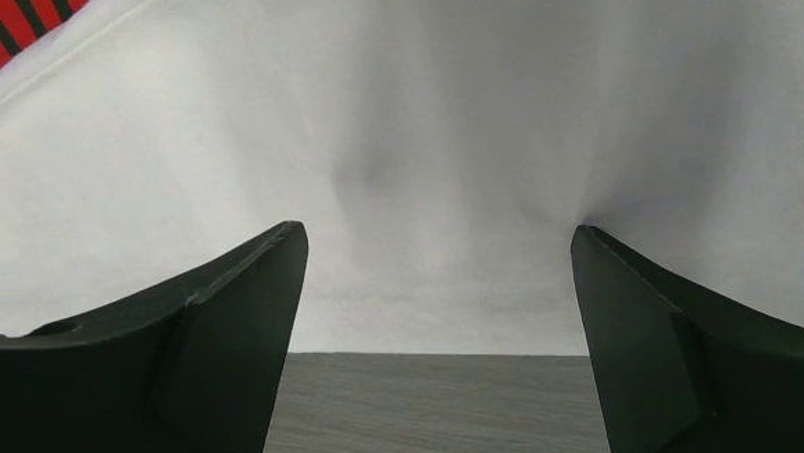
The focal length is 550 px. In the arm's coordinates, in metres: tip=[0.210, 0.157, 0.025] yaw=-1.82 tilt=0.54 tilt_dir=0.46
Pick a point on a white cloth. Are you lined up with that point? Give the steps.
White cloth: pixel (442, 54)
Where the gripper would land: (455, 212)
Gap right in the picture ≈ -0.004 m
Gap up in the picture ≈ 0.047 m
Picture right, in the arm's axes = (cos(yaw), sin(yaw)) = (cos(-1.82), sin(-1.82)) = (-0.247, -0.969)
Picture up, in the arm's axes = (-sin(yaw), cos(yaw)) = (0.969, -0.247)
Move = gap right × picture right + gap up × picture up = -0.004 × (-0.247, -0.969) + 0.047 × (0.969, -0.247) = (0.047, -0.008) m
Target = tip + move = (0.210, 0.157) + (0.047, -0.008) = (0.257, 0.149) m
Length of the move = √(0.047² + (-0.008)²) = 0.048 m
Lined up (within 0.02 m)? 0.048 ≥ 0.02, so no
